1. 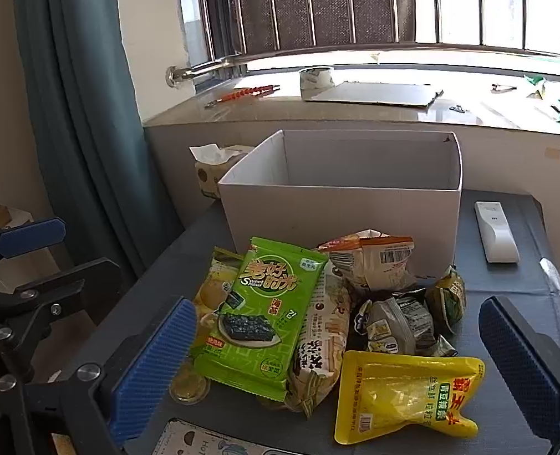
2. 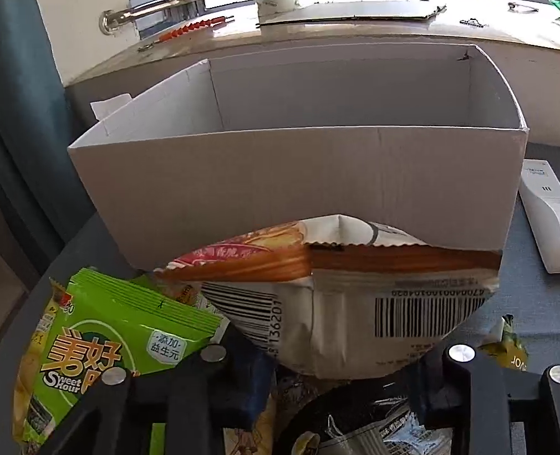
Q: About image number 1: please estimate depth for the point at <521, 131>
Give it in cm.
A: 44.4
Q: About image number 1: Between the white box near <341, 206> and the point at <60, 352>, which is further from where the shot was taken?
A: point at <60, 352>
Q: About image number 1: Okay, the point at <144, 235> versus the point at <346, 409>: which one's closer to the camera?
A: point at <346, 409>
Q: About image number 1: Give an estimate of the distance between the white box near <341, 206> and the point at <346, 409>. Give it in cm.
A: 20.6
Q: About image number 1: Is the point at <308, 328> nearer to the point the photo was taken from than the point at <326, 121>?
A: yes
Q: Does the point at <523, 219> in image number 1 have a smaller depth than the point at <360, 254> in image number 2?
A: no
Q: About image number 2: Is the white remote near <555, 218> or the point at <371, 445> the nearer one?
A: point at <371, 445>
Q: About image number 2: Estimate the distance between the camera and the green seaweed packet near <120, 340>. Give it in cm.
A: 12.6
